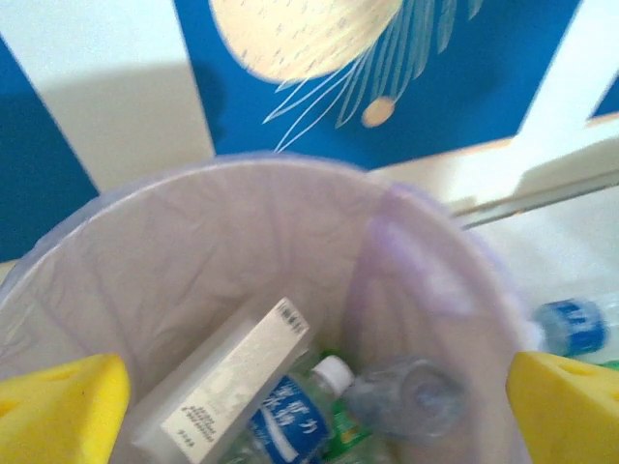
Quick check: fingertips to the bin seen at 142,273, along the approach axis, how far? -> 16.1 cm
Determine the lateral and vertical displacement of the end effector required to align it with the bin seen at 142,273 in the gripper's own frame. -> left 12.2 cm / down 7.2 cm
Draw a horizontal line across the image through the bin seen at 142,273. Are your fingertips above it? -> no
